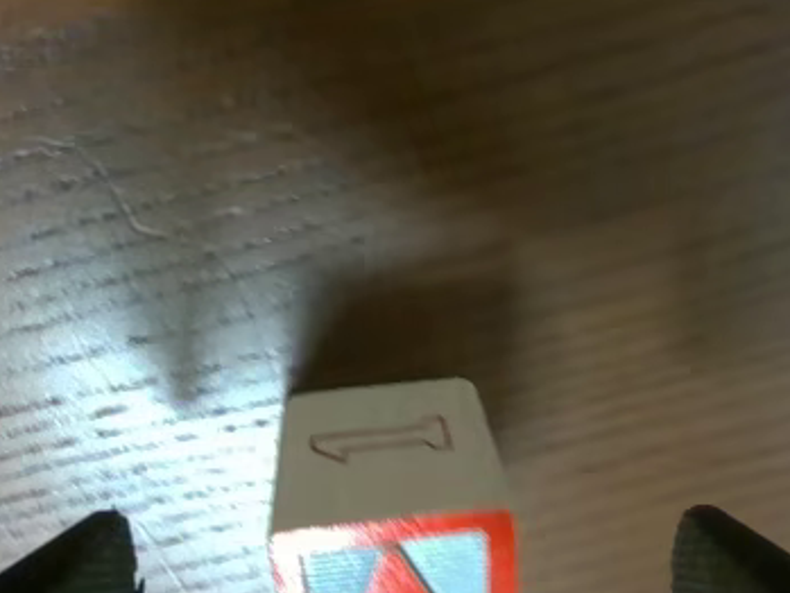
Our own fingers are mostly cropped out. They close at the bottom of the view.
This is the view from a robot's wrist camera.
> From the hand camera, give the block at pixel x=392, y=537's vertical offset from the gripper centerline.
up by 1.0 cm
